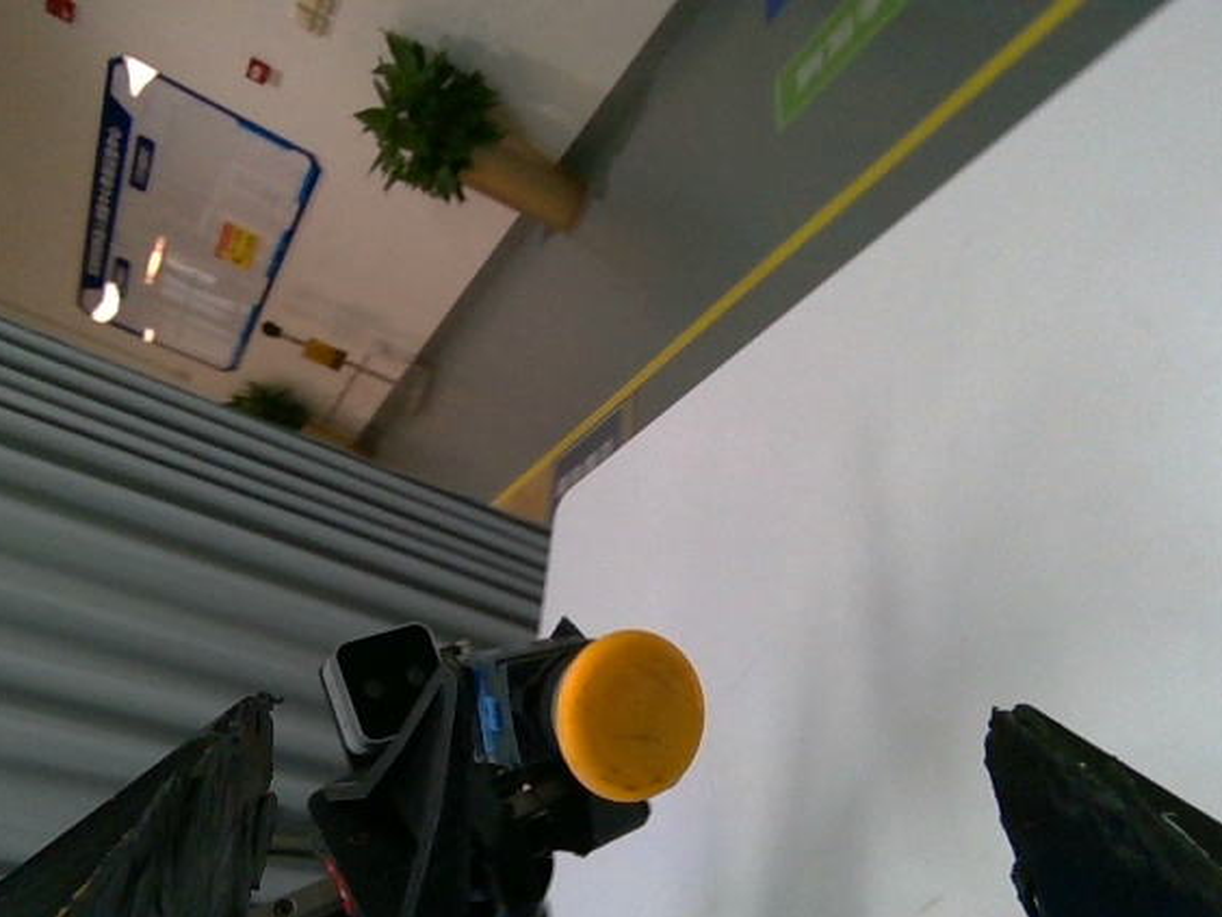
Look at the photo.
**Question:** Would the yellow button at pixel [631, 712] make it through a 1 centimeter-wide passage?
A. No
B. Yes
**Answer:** A. No

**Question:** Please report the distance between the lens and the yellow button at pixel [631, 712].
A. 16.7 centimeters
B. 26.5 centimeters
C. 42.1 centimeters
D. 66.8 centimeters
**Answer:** A. 16.7 centimeters

